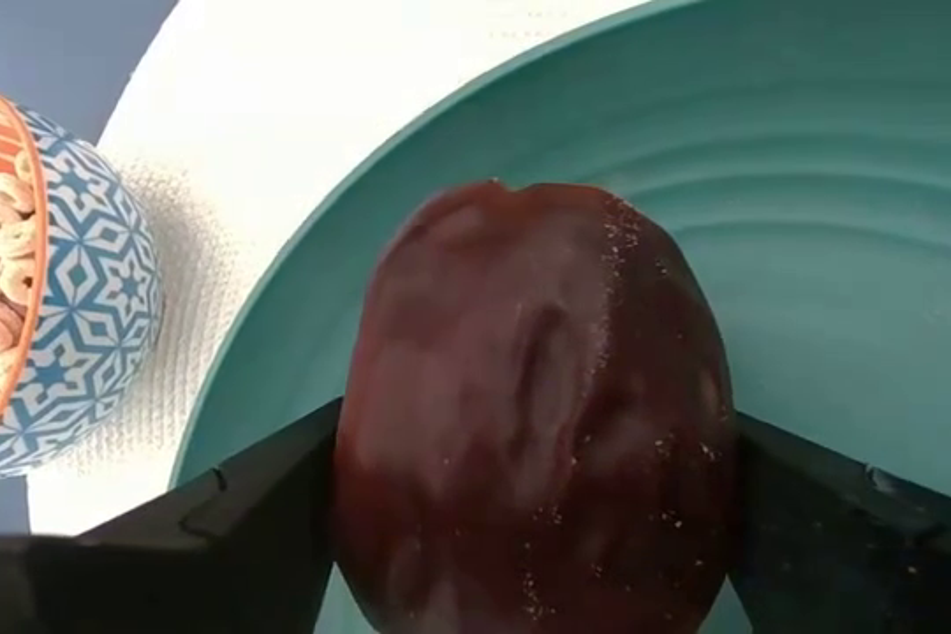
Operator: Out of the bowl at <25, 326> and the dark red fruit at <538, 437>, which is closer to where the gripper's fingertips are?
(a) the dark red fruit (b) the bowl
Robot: a
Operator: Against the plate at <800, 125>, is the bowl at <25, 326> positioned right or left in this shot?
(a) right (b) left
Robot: b
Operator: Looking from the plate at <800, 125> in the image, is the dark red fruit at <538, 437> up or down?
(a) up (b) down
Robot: b
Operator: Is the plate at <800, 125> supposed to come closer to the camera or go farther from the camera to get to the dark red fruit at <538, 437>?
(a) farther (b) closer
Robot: b
